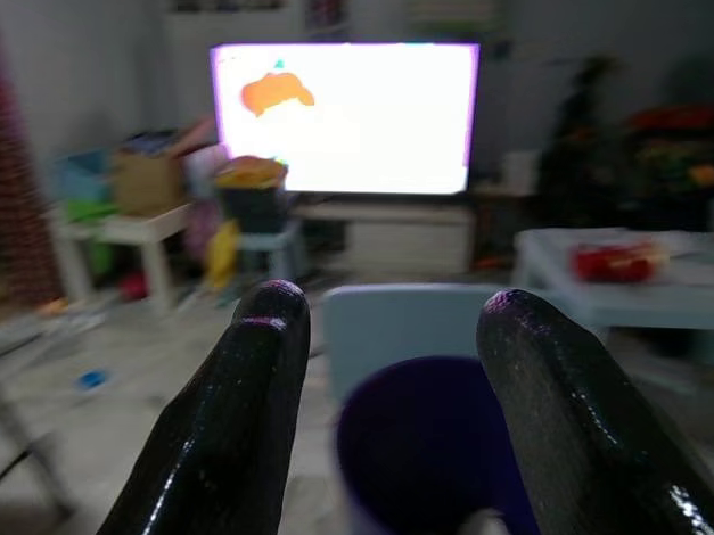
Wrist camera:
Q: Please report the distance between the lens and the surface at x=602, y=359.
A: 2.8 inches
Q: From where this photo was taken, how far away is the surface at x=580, y=288?
A: 40.0 inches
Q: Camera-to-surface at x=352, y=416 range?
A: 20.5 inches
